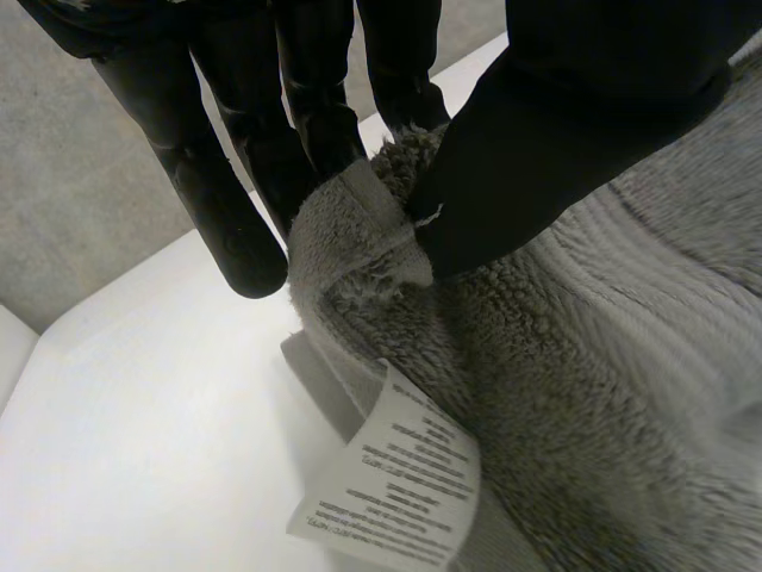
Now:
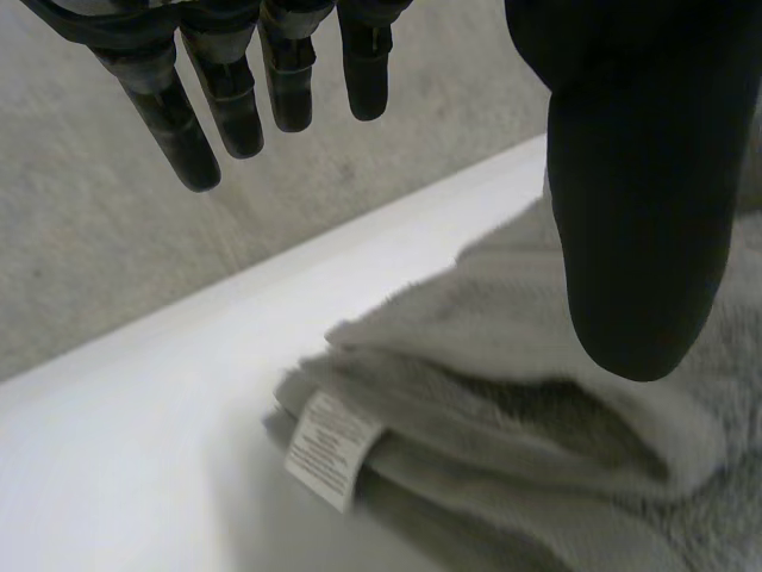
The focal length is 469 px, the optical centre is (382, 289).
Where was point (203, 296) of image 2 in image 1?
[362, 128]
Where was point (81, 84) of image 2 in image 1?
out of view
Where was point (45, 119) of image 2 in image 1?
out of view
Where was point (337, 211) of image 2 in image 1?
[476, 31]
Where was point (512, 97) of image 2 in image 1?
out of view
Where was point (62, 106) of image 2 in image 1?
out of view
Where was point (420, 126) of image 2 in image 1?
out of view
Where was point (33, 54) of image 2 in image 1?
out of view
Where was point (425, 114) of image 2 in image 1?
out of view
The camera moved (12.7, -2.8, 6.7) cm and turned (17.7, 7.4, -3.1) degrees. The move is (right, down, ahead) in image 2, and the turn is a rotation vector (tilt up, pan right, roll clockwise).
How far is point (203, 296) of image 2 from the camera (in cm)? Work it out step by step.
Match in image 1: (362, 128)
Lens distortion: small
Without the rotation = (362, 128) rotated by (-17.7, -7.4, 3.1) degrees = (308, 275)
Shift in x = 308 - 203 = 105 px
Pixels from centre = 308 - 382 = -74 px
Depth = (focal length * move right - pixels from centre * move ahead) / shift = (469 * 12.7 - (-74) * 6.7) / 105 = (5956.3 - (-495.8)) / 105 = 6452.1 / 105 = 61.4 cm
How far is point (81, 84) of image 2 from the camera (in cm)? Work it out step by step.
Match in image 1: out of view, so can't triangulate
Depth by eye: about 53.9 cm
